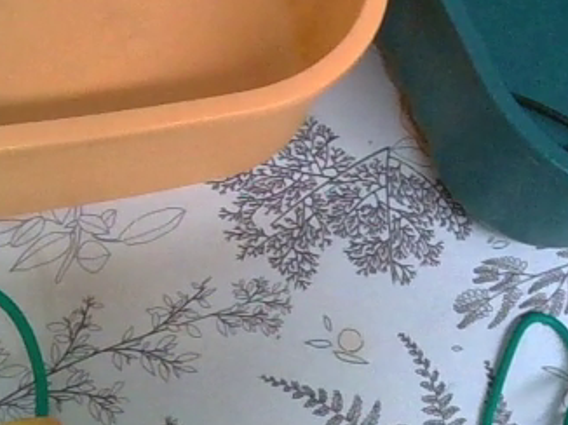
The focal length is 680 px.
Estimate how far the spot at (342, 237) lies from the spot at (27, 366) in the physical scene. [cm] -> 9.6 cm
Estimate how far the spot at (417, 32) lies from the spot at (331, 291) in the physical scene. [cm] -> 8.1 cm
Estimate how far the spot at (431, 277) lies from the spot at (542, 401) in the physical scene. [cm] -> 5.0 cm
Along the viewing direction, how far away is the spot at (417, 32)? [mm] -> 195 mm
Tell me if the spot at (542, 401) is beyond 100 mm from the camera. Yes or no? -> yes
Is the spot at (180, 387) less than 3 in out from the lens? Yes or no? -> no
